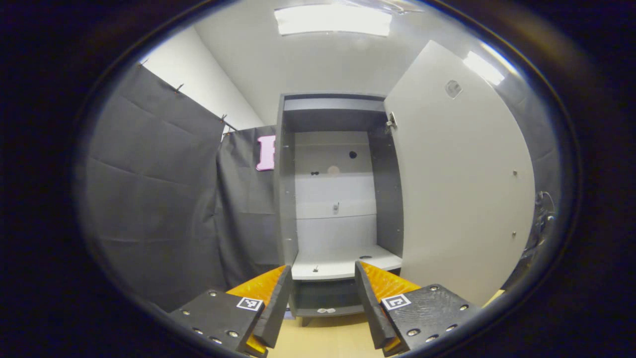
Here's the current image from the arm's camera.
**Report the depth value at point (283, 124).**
47 cm.

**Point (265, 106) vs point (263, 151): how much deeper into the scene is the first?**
138 cm.

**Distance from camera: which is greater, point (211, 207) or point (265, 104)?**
Point (265, 104).

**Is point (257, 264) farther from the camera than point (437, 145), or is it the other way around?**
Point (257, 264).

